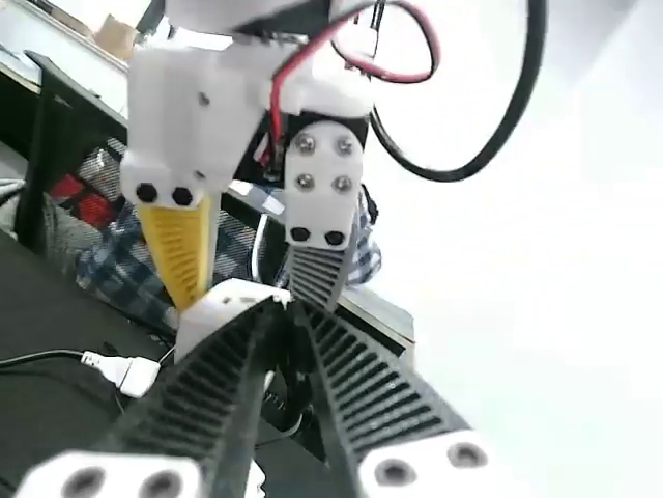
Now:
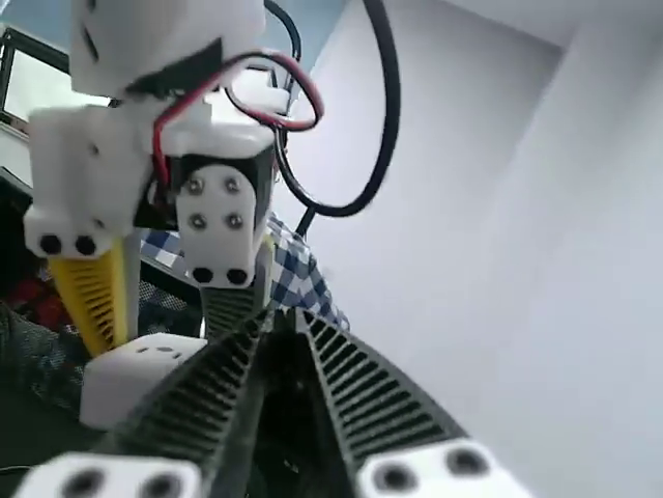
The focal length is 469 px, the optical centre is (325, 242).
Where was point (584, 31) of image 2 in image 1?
out of view
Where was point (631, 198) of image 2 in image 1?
out of view
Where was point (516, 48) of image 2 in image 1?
out of view
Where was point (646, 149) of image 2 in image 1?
out of view
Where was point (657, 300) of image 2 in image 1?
out of view
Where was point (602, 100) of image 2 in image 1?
out of view
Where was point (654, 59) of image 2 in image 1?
out of view
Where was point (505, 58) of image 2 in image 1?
out of view
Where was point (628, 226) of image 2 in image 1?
out of view
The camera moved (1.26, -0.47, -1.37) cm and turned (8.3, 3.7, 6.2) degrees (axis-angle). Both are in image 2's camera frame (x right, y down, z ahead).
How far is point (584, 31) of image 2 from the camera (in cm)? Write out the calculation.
Same point in image 1: out of view, so can't triangulate
Estimated depth ≈ 165.5 cm
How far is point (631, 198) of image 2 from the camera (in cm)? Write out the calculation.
Same point in image 1: out of view, so can't triangulate
Estimated depth ≈ 132.1 cm
